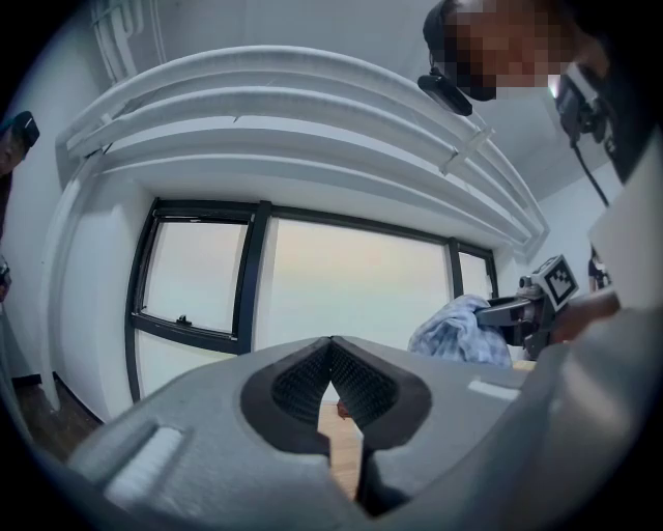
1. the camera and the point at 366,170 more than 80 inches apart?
nope
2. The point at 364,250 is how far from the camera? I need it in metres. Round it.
1.11 metres
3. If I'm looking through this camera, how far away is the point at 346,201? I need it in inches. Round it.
36 inches
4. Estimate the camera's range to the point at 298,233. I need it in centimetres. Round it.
104 centimetres
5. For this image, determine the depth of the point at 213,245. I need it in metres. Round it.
0.87 metres
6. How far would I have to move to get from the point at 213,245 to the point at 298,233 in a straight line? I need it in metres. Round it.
0.57 metres
